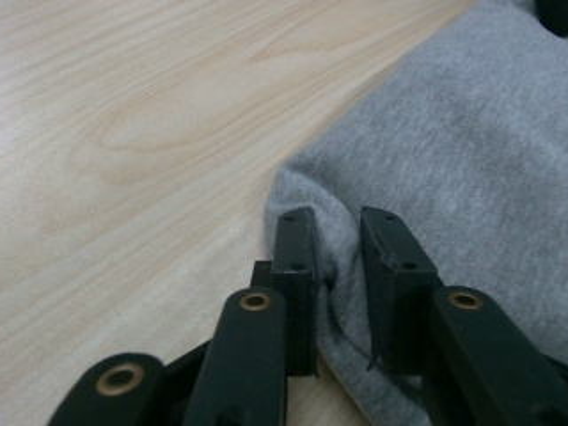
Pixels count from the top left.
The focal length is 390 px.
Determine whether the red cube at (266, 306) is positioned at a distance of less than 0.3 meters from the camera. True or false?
There isn't a red cube in this view.
What distance separates the spot at pixel (224, 286) from the camera (metres)?
In camera coordinates, the spot at pixel (224, 286) has a depth of 0.112 meters.
What depth would a depth sensor at the camera report for the spot at pixel (544, 61) (metres)?
The estimated depth of the spot at pixel (544, 61) from the camera is 0.168 meters.
At which pixel can you see a grey cloth, and how far away, in metres?
(504, 160), 0.125 meters
